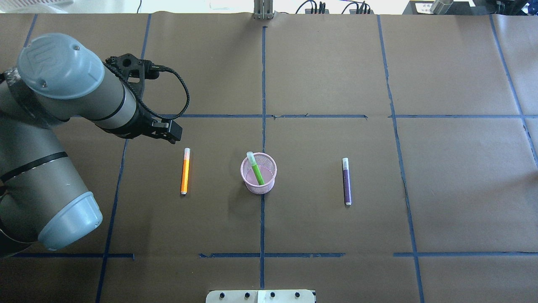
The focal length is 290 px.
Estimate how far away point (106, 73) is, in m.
0.387
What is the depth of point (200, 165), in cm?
83.8
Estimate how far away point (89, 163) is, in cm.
83.8
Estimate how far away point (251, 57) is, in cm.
97.4
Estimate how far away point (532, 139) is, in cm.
87.4
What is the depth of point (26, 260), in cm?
74.1
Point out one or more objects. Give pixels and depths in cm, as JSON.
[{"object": "orange highlighter pen", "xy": [184, 187], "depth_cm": 80.9}, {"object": "purple highlighter pen", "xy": [345, 163], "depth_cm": 83.9}, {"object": "steel cup", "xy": [439, 7], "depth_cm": 107.6}, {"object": "aluminium frame post", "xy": [263, 9], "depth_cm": 99.3}]
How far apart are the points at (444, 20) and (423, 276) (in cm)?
85.4
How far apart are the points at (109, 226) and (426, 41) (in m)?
1.135
